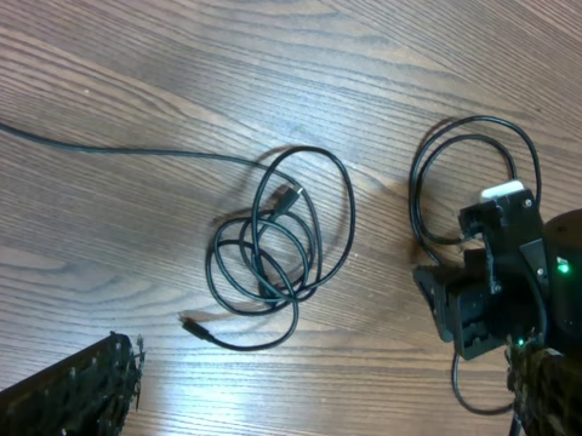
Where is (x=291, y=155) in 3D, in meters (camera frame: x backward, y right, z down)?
(-0.363, 0.001, -0.057)

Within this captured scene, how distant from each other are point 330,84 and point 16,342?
34.8 cm

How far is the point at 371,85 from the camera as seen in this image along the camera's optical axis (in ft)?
1.20

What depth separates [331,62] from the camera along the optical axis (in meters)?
0.35

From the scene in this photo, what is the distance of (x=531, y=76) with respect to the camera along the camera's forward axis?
39.4cm

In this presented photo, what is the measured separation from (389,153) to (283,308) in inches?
7.12

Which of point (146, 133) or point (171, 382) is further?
point (171, 382)

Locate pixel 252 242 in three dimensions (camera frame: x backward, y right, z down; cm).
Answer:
(-33.8, -3.1, 2.1)

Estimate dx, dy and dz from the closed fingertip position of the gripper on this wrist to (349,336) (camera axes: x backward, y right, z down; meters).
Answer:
(-0.315, 0.054, 0.090)

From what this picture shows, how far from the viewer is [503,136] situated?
40.0cm

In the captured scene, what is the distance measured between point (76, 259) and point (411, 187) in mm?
310

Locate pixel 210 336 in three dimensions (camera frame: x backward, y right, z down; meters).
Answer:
(-0.366, -0.072, 0.107)

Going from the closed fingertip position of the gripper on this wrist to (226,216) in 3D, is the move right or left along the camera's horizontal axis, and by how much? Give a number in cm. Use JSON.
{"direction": "left", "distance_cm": 6.6}

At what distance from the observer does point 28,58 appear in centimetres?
31.3

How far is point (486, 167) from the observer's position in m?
0.40

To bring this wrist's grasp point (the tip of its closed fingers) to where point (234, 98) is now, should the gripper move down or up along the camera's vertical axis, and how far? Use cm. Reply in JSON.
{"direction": "up", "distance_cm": 13.7}

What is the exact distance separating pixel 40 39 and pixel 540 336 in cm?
41.4

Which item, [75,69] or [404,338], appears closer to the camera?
[75,69]

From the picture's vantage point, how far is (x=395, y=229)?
39.7 centimetres

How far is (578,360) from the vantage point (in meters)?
0.22

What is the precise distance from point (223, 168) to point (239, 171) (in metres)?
0.01

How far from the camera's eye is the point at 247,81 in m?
0.34

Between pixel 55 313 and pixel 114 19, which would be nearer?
pixel 114 19

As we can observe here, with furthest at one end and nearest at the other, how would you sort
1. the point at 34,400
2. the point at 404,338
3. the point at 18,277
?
the point at 404,338
the point at 18,277
the point at 34,400

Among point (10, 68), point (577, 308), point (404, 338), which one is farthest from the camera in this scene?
point (404, 338)

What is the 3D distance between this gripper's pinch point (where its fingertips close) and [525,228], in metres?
0.24

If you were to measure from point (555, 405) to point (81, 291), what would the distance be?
14.23 inches
